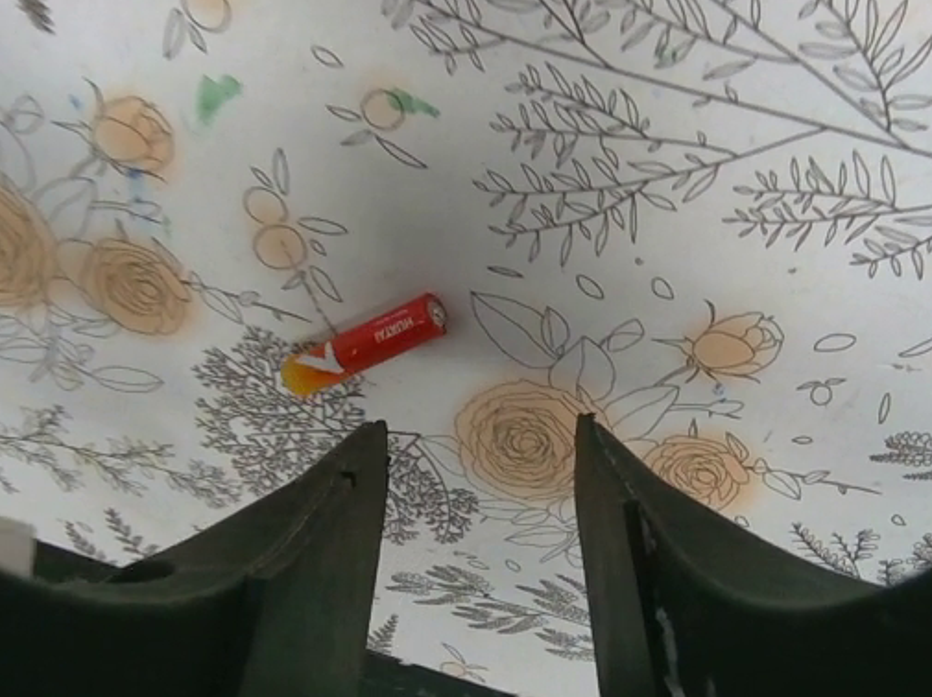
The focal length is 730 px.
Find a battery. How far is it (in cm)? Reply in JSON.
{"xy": [416, 321], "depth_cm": 16.5}
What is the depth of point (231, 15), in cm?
14.0
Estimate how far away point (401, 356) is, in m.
0.177
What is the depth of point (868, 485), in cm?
17.6
